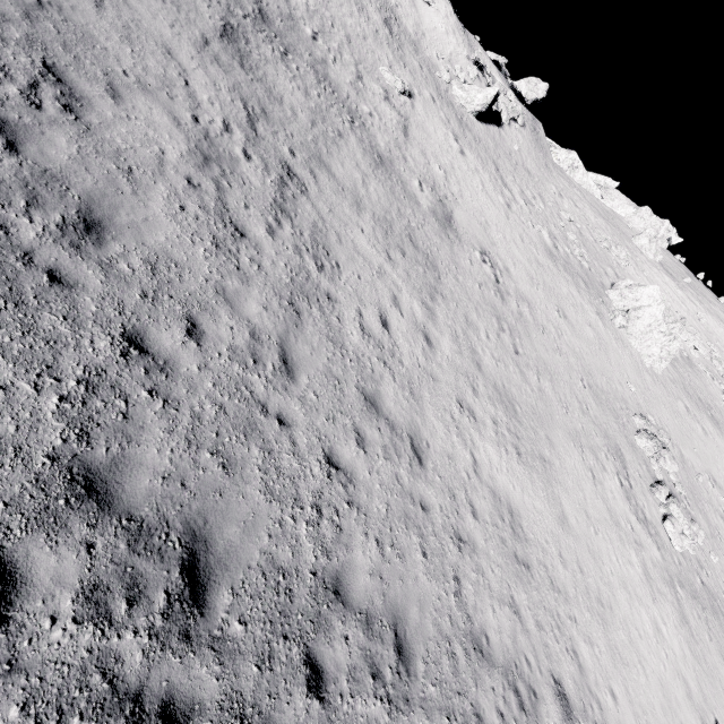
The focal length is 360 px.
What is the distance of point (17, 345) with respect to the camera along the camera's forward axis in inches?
181

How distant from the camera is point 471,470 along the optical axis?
10.5 meters

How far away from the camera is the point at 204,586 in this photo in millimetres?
4852

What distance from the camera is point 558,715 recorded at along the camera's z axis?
27.6 ft

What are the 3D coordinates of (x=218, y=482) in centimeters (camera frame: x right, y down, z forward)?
(-222, 187, 562)

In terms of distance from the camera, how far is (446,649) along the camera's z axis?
7195 mm

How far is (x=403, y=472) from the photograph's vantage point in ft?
28.5

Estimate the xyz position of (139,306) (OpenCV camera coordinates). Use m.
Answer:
(-3.69, -0.93, 6.02)

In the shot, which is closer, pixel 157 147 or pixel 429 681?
pixel 429 681

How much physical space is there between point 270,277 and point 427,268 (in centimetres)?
758

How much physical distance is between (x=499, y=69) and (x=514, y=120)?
1799 centimetres

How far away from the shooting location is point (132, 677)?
3.98 m

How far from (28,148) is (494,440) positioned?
13027mm

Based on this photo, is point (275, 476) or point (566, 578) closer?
point (275, 476)

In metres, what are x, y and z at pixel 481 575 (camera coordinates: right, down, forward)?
(2.92, 5.21, 8.85)

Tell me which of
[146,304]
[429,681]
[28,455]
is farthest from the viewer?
[429,681]

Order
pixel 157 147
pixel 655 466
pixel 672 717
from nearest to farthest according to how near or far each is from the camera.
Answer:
pixel 157 147, pixel 672 717, pixel 655 466

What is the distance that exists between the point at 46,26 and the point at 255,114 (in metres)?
5.22

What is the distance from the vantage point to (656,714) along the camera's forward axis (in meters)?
10.6

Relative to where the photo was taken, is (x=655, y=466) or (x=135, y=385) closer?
(x=135, y=385)

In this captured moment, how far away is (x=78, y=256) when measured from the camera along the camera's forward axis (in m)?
5.66

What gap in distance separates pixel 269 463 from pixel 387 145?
16487mm

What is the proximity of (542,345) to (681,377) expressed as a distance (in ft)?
53.4
